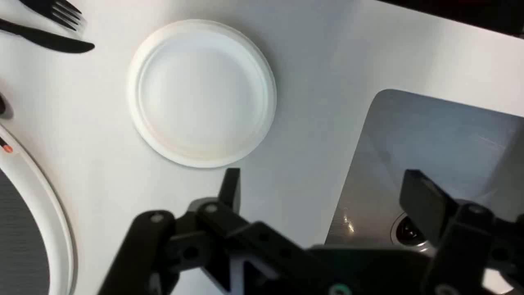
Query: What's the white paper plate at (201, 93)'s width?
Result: Close to 0.154 metres.
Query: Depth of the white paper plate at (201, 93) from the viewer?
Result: Maybe 0.325 metres.
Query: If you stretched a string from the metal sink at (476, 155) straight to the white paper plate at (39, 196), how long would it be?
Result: The distance is about 0.714 metres.
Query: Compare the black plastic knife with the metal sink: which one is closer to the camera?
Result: The black plastic knife is nearer.
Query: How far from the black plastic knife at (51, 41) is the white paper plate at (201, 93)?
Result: Roughly 0.152 metres in a straight line.
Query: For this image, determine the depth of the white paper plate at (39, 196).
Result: Looks like 0.324 metres.
